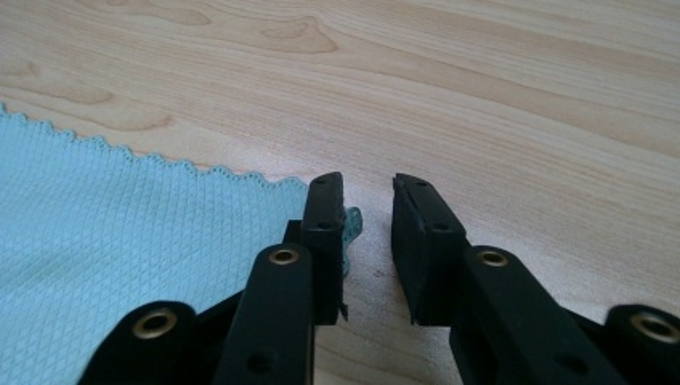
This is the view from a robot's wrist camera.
From the look of it, the point at column 323, row 103 is 14.1 centimeters from the camera.
The point at column 244, row 31 has a depth from the camera of 16.6 centimeters.
Between the point at column 579, row 289 and the point at column 483, row 265, the one that lies farther from the camera is the point at column 579, row 289.
The point at column 56, row 98 is at a depth of 15.3 centimeters.
